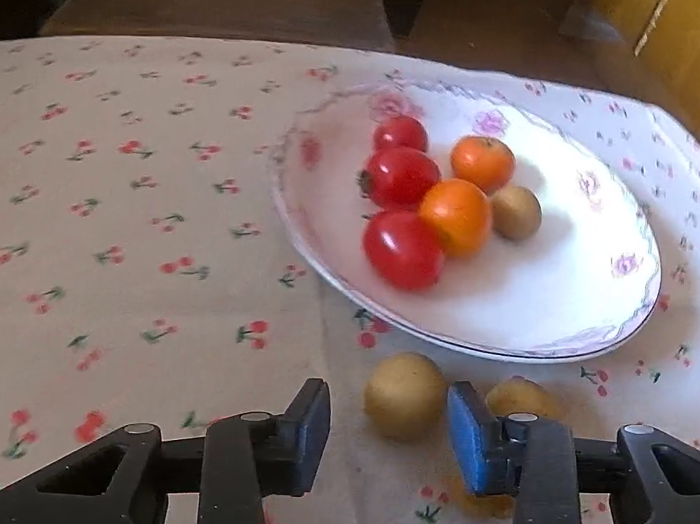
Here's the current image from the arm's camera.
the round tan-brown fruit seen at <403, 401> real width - 3 centimetres
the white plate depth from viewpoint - 24 centimetres
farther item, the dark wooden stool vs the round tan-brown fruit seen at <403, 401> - the dark wooden stool
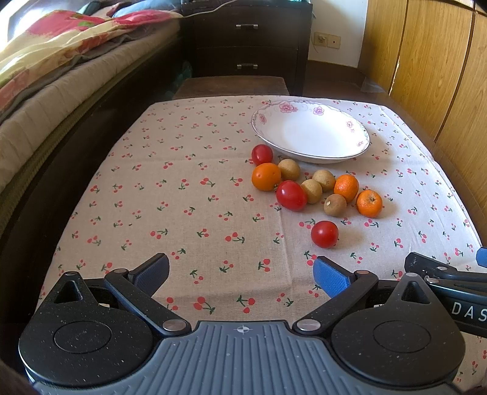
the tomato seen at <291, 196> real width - 4 centimetres
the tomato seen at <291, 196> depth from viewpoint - 24 centimetres
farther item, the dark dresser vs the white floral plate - the dark dresser
